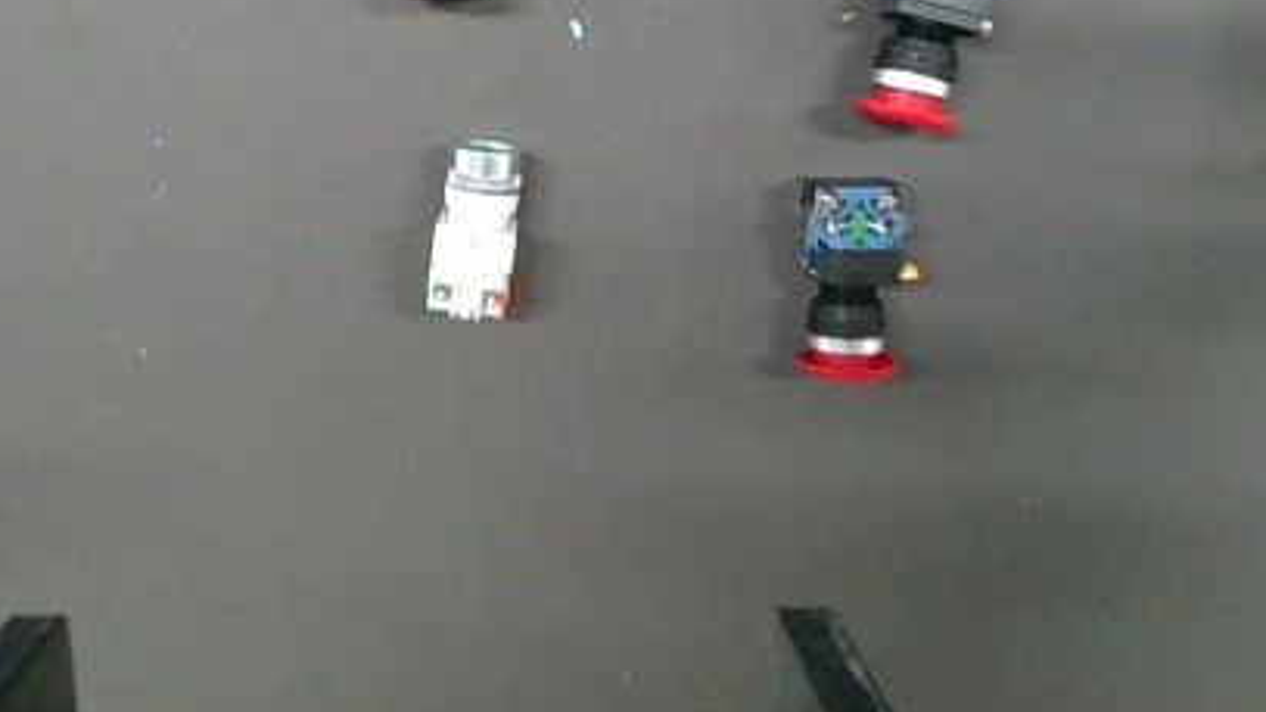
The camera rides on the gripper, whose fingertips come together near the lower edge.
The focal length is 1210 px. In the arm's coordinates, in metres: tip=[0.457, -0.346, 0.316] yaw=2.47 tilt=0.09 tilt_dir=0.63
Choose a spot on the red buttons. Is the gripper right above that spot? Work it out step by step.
Red buttons: pixel (881, 191)
Where the gripper would land: (496, 267)
Error right in the picture ≈ 0.142 m
Error up in the picture ≈ 0.026 m
Picture right, in the arm's axes = (cos(yaw), sin(yaw)) = (cos(2.47), sin(2.47)) = (-0.783, 0.622)
Picture up, in the arm's axes = (-sin(yaw), cos(yaw)) = (-0.622, -0.783)
Move = error right × picture right + error up × picture up = 0.142 × (-0.783, 0.622) + 0.026 × (-0.622, -0.783) = (-0.127, 0.068) m
New position = tip + move = (0.457, -0.346) + (-0.127, 0.068) = (0.330, -0.278) m
Distance to move = √((-0.127)² + 0.068²) = 0.144 m
Lined up (within 0.02 m)? 0.144 ≥ 0.02, so no
